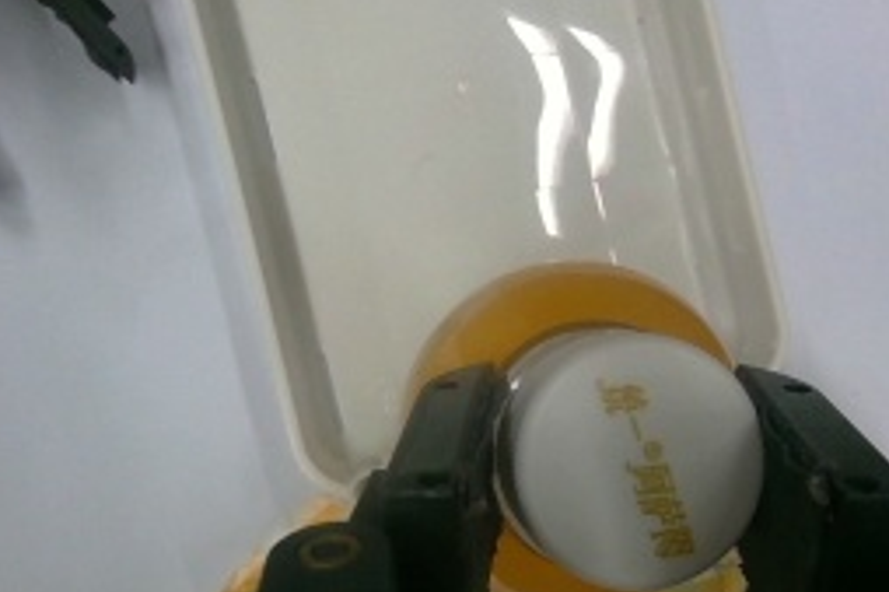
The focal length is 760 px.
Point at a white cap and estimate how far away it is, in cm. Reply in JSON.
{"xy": [628, 436], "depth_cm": 9.0}
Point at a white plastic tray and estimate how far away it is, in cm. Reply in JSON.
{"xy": [484, 131], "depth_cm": 32.9}
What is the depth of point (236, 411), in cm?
31.1
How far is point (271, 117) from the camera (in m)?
0.31
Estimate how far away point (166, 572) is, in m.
0.30
